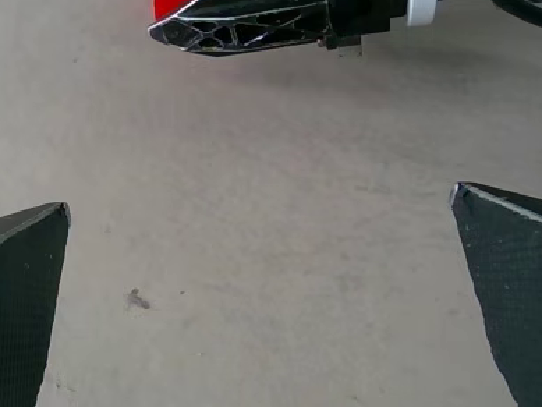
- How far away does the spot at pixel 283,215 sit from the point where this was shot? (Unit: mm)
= 205
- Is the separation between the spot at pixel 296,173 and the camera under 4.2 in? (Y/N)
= N.
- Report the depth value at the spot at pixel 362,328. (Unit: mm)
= 178
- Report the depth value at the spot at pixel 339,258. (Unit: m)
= 0.194
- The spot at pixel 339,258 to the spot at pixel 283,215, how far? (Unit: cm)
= 2.6
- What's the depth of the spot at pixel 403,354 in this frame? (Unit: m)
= 0.173
